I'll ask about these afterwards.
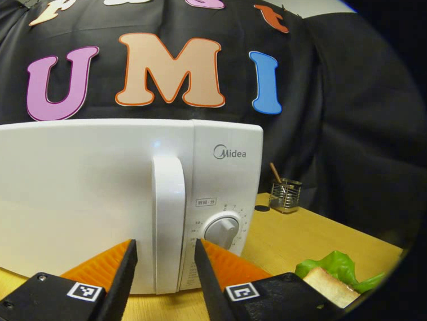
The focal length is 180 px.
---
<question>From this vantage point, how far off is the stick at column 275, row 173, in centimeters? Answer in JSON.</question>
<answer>{"result_cm": 57.7}</answer>
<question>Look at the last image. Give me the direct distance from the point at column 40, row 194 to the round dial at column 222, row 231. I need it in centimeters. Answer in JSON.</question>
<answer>{"result_cm": 17.7}</answer>
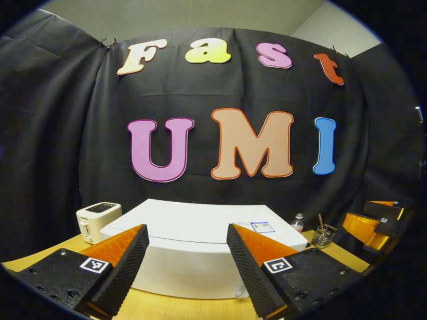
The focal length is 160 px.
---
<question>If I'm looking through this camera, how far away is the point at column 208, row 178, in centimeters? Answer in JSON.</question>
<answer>{"result_cm": 59.9}</answer>
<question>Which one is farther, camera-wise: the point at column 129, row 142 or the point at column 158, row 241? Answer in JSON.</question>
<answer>{"result": "point at column 129, row 142"}</answer>
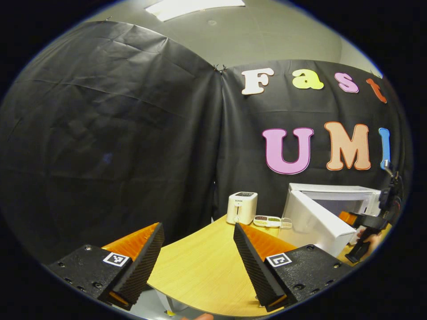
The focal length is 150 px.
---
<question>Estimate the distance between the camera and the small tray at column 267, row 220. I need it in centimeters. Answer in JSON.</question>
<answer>{"result_cm": 62.7}</answer>
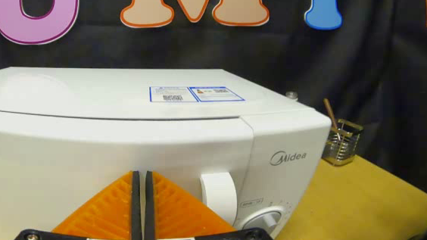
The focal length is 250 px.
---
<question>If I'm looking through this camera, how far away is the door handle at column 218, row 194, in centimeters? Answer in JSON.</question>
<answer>{"result_cm": 14.8}</answer>
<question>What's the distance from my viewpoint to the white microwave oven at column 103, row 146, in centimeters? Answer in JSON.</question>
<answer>{"result_cm": 13.0}</answer>
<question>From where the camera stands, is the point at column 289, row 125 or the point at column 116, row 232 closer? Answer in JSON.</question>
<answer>{"result": "point at column 116, row 232"}</answer>
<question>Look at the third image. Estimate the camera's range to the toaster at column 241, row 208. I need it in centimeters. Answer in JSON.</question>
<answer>{"result_cm": 58.1}</answer>
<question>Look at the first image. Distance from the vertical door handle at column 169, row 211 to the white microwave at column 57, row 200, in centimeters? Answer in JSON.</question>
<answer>{"result_cm": 9.8}</answer>
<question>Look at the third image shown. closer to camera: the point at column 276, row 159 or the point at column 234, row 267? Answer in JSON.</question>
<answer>{"result": "point at column 234, row 267"}</answer>
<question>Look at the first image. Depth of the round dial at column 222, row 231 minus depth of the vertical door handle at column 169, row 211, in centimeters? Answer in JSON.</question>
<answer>{"result_cm": 4.8}</answer>
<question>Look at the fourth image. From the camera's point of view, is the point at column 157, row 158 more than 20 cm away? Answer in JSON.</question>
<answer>{"result": false}</answer>
